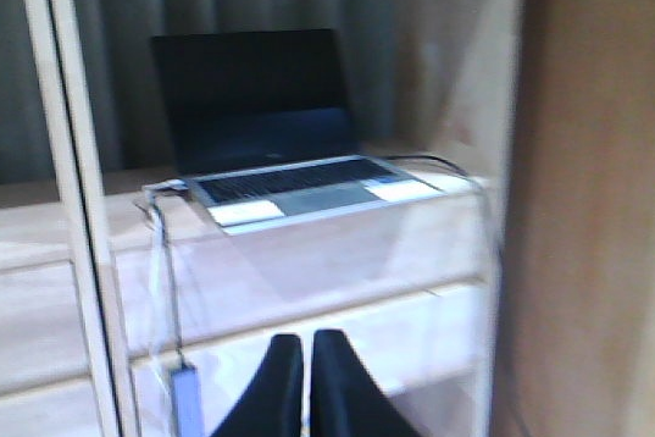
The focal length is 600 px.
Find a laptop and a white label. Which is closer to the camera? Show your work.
Laptop: pixel (267, 155), depth ≈ 92.9 cm
White label: pixel (254, 210), depth ≈ 74.4 cm
Comparison: 74.4 < 92.9
Closer to the camera: white label
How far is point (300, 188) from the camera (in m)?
0.820
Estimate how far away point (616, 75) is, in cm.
84.8
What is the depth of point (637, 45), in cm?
81.3
